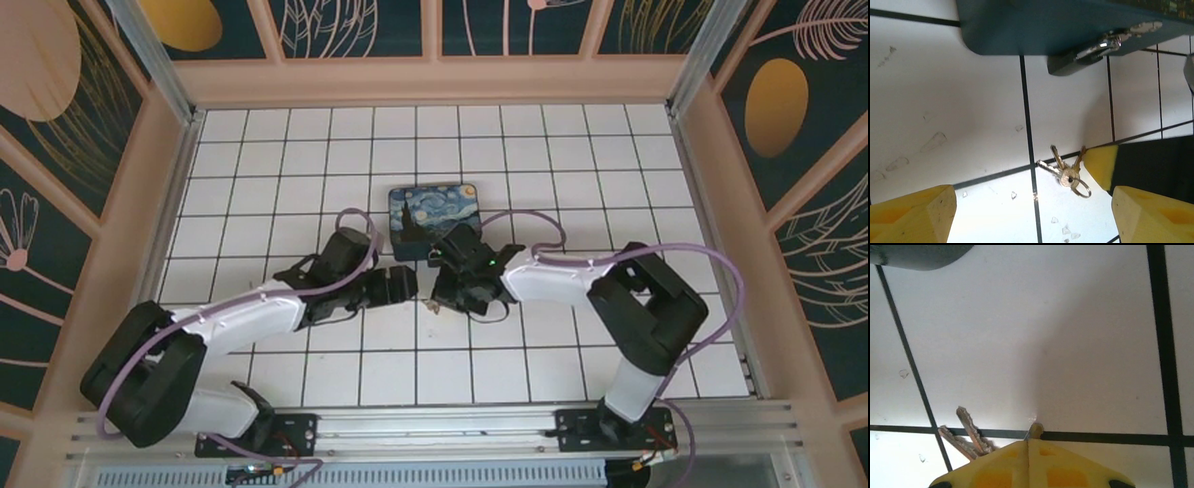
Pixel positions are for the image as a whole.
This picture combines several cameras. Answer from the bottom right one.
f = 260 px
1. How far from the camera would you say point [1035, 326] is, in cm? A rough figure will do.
8 centimetres.
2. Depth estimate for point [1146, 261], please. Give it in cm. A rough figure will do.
6 centimetres.
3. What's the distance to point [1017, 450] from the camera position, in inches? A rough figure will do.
3 inches.
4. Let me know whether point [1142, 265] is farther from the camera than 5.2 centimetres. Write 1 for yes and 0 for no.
1
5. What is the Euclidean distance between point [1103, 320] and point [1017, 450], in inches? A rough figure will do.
2 inches.
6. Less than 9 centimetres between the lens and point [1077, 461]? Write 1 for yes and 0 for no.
1
